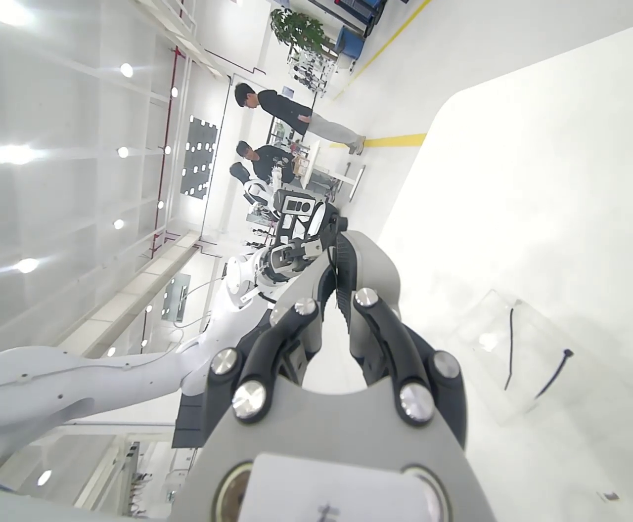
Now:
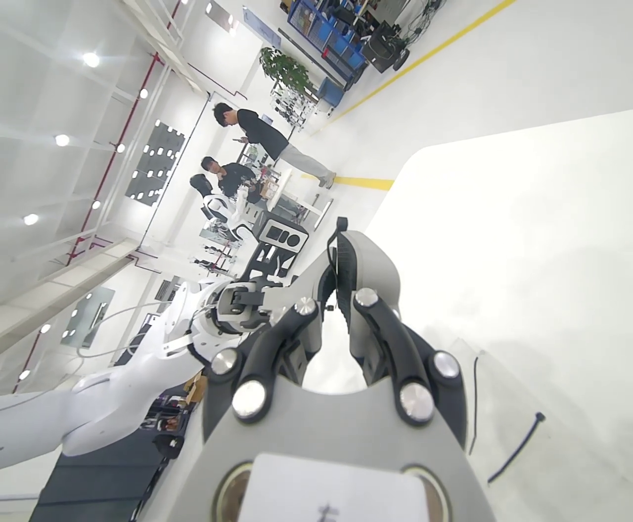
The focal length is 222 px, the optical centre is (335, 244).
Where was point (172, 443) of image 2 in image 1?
hidden
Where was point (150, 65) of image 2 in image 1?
[173, 61]
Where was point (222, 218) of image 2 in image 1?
[263, 201]
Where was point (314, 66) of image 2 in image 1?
[328, 16]
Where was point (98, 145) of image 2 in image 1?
[150, 150]
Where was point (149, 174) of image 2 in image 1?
[195, 169]
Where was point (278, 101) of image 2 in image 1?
[296, 67]
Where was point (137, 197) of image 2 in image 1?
[190, 193]
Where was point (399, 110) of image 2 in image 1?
[431, 45]
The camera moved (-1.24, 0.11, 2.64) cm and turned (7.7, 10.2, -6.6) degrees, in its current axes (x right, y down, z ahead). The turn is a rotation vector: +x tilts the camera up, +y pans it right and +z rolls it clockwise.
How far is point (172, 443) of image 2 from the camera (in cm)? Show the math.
Match in image 1: hidden, so can't triangulate
Estimated depth ~ 385.5 cm
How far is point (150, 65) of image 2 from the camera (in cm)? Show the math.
Match in image 1: (173, 61)
Lens distortion: small
Corrected for the turn = (173, 61) rotated by (-7.7, -10.2, 6.6) degrees = (149, 65)
Shift in x = 149 - 150 = -1 px, too small to triangulate
Estimated depth ~ 520.2 cm
